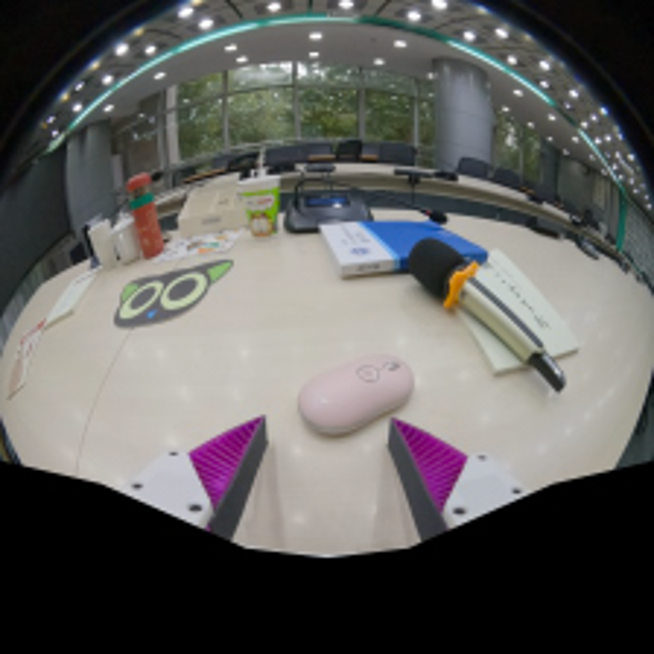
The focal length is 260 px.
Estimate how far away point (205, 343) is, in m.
0.282
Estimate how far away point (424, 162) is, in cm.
417.7
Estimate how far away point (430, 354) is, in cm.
26.2
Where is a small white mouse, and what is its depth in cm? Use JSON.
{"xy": [345, 398], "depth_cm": 19.0}
